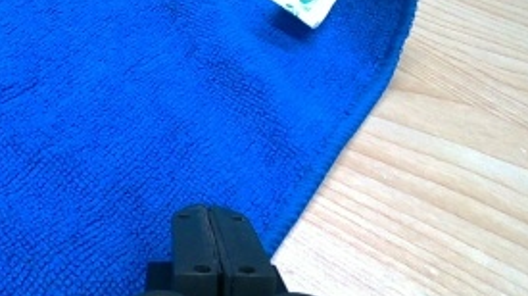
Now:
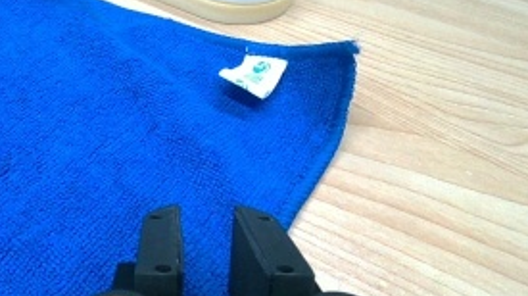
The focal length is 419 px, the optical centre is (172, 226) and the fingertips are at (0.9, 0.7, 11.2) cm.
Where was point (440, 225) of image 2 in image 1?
[494, 208]
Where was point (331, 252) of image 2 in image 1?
[375, 234]
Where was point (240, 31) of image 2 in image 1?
out of view
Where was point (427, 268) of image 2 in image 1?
[480, 255]
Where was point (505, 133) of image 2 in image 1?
out of view
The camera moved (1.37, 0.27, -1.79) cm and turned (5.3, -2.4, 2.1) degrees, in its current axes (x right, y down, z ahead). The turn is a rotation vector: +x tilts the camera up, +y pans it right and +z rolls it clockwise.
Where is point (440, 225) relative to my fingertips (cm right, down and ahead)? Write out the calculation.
Match in image 1: (494, 208)
Lens distortion: small
With the camera's turn undone = (494, 208) rotated by (-5.3, 2.4, -2.1) degrees = (522, 234)
Shift in x = 522 - 440 = 82 px
Pixels from centre = 522 - 172 = 350 px
Depth = (focal length * move right - pixels from centre * move ahead) / shift = (419 * 1.37 - 350 * (-1.79)) / 82 = (574.03 - (-626.5)) / 82 = 1200.53 / 82 = 14.6 cm
Right of the camera ~ 9.5 cm
Down from the camera ~ 0.0 cm
Offset = (right, down, depth) - fingertips = (9.5, 0.0, 14.6) - (0.9, 0.7, 11.2) = (8.6, -0.7, 3.4) cm
Between the fingers? no
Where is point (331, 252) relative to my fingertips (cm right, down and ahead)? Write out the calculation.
Match in image 1: (375, 234)
Lens distortion: small
With the camera's turn undone = (375, 234) rotated by (-5.3, 2.4, -2.1) degrees = (399, 266)
Shift in x = 399 - 331 = 68 px
Pixels from centre = 399 - 172 = 227 px
Depth = (focal length * move right - pixels from centre * move ahead) / shift = (419 * 1.37 - 227 * (-1.79)) / 68 = (574.03 - (-406.33)) / 68 = 980.36 / 68 = 14.4 cm
Right of the camera = (x - centre x) * depth / focal length = (331 - 172) * 14.4 / 419 = 5.5 cm
Down from the camera = (y - centre y) * depth / focal length = (252 - 226) * 14.4 / 419 = 0.9 cm
Offset = (right, down, depth) - fingertips = (5.5, 0.9, 14.4) - (0.9, 0.7, 11.2) = (4.6, 0.2, 3.2) cm
Between the fingers? no
